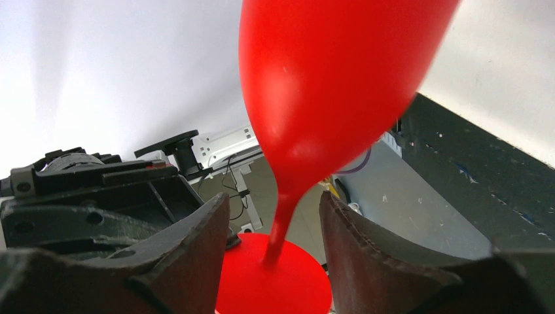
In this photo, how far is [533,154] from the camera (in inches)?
8.79

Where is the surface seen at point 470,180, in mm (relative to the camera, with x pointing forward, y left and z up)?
(304, -209, -22)

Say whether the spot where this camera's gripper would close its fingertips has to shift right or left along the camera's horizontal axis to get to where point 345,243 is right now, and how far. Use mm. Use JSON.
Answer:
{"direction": "right", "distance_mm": 23}

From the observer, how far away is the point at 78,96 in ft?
2.154

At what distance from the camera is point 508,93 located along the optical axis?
225mm

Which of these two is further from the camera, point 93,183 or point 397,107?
point 93,183

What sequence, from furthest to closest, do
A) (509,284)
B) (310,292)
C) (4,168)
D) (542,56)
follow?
(4,168)
(542,56)
(310,292)
(509,284)

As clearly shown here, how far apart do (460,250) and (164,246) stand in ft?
1.368

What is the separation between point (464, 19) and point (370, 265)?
0.864 feet

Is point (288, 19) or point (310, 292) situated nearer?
point (288, 19)

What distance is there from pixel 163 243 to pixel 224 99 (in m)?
0.721

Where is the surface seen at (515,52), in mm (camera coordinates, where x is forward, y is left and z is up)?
(207, -176, 79)

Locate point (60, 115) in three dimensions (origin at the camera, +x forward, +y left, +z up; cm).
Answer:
(67.3, 52.4, 10.6)

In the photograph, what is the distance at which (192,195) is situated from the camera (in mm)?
204

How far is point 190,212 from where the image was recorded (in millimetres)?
194

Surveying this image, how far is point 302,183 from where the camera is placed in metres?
0.134

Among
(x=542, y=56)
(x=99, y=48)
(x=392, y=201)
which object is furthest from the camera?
(x=99, y=48)

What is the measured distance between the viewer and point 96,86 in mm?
654

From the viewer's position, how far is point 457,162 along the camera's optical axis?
316mm

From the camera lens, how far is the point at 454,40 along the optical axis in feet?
0.841

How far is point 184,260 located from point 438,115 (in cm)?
33.0

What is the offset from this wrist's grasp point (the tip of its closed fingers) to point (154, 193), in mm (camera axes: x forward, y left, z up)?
(47, 85, -6)

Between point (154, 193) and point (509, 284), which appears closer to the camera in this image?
point (509, 284)

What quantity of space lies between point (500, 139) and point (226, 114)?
65.7 cm

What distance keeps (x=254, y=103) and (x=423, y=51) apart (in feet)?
0.223

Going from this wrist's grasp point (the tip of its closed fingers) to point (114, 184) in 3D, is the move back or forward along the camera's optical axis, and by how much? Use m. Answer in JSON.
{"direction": "forward", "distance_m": 0.043}

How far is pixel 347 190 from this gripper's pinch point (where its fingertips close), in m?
0.734
